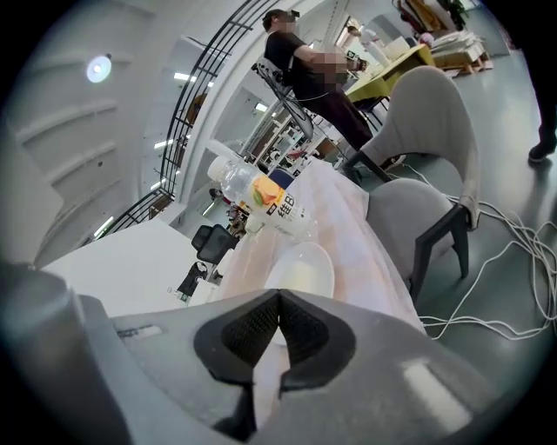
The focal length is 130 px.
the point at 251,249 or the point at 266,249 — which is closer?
the point at 266,249

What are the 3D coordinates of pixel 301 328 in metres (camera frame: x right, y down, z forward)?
(0.015, 0.071, 0.073)

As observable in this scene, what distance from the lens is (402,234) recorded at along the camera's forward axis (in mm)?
331

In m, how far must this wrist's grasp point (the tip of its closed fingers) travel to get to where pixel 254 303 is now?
0.03

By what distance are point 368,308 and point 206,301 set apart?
2.967 feet

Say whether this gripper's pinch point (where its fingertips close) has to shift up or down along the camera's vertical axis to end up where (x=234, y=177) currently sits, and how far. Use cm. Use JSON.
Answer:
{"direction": "up", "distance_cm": 11.4}

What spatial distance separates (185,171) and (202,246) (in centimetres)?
258.6

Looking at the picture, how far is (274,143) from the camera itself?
9.037 ft

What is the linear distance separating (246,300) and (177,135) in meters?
4.25

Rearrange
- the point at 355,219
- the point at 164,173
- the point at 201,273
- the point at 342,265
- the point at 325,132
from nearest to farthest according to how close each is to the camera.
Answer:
the point at 342,265
the point at 355,219
the point at 201,273
the point at 325,132
the point at 164,173

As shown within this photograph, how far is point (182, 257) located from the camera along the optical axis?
1.59m

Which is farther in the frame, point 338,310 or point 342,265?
point 342,265

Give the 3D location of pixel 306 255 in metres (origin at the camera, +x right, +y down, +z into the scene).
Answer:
(0.042, 0.052, 0.197)

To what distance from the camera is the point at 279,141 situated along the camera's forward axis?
265.5 cm

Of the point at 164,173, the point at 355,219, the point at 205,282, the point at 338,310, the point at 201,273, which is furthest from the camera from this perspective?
the point at 164,173

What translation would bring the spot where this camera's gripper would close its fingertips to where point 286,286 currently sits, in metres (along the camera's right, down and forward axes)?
(0.018, 0.050, 0.090)

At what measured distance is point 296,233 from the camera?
0.21 meters

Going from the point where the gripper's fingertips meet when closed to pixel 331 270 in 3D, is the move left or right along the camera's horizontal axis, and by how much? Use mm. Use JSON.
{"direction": "right", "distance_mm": 67}

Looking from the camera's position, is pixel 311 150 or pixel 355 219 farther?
pixel 311 150

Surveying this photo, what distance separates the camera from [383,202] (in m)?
0.45

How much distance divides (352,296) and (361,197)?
46.4 centimetres

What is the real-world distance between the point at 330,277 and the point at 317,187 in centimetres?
23.0

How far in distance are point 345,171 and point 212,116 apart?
305.2 centimetres

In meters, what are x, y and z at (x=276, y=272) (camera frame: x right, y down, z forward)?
(-0.006, 0.093, 0.233)

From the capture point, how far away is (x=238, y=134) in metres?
3.30

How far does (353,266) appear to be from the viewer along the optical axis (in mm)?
127

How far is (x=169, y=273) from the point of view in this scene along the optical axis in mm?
1299
